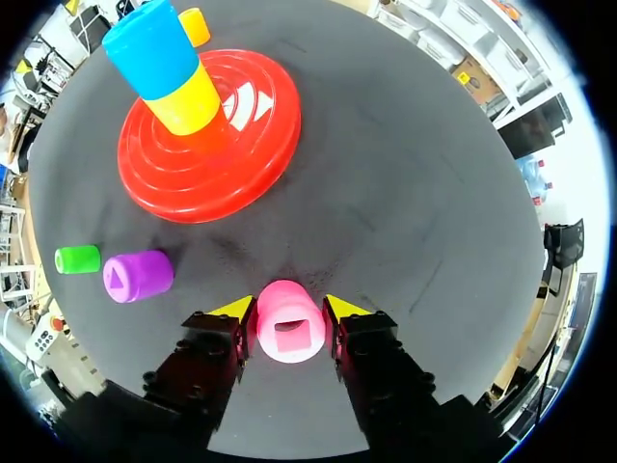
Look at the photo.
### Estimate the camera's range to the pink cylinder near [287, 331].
3.5 inches.

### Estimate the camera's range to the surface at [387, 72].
6.3 inches.

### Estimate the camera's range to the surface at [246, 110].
5.1 inches.

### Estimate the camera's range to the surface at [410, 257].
5.8 inches.

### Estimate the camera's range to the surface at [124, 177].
4.7 inches.

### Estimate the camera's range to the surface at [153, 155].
4.7 inches.

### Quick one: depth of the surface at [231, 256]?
5.5 inches.

